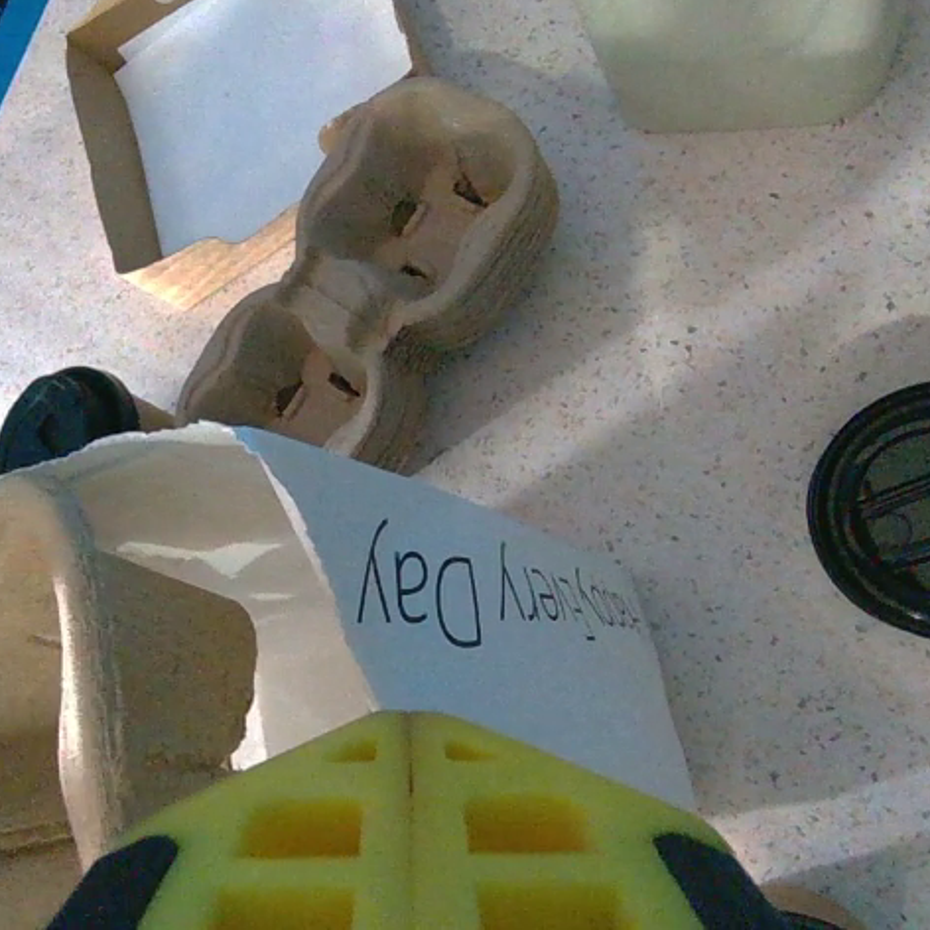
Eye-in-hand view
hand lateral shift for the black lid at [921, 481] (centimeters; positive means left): -19
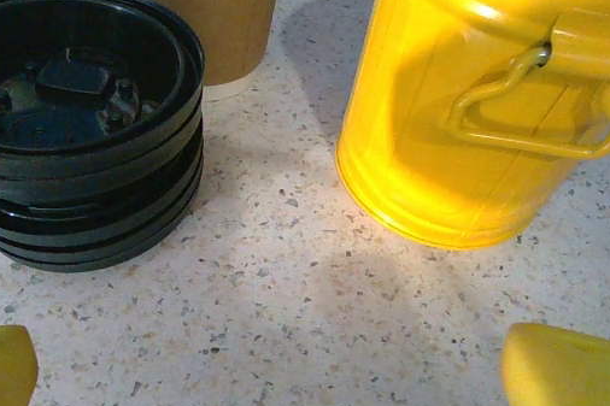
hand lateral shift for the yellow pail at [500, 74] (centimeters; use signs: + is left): -6
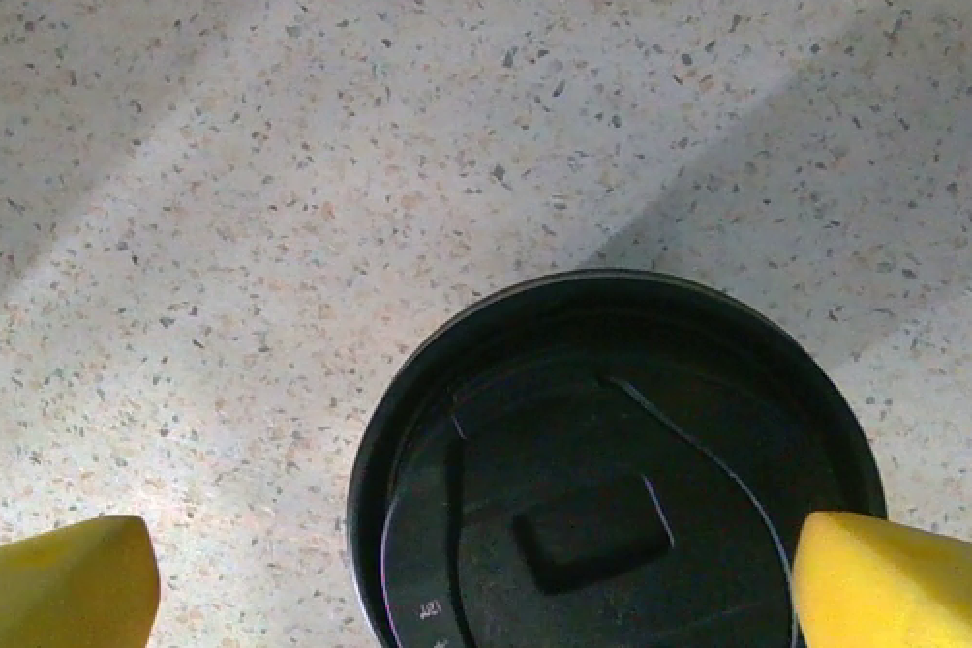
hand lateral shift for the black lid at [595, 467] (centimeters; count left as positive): -2
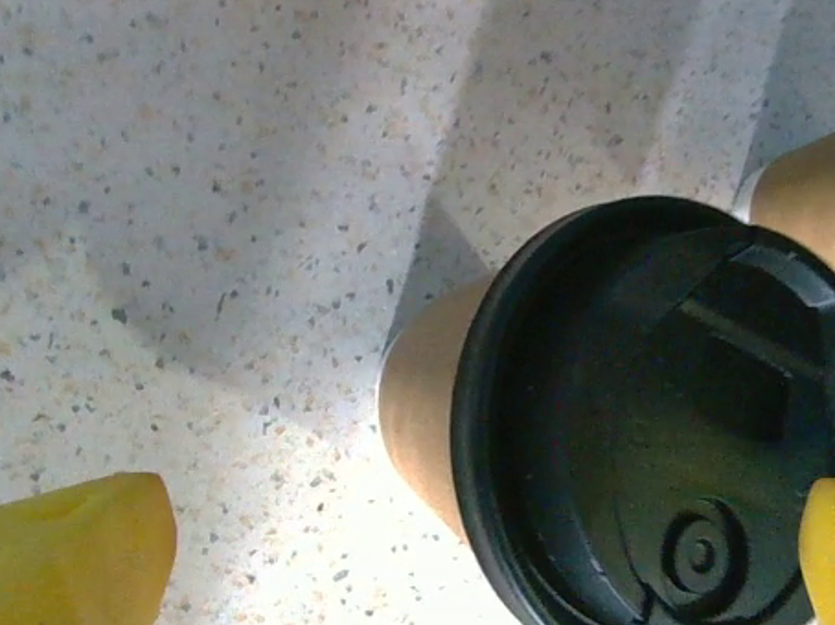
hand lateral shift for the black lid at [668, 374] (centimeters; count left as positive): -3
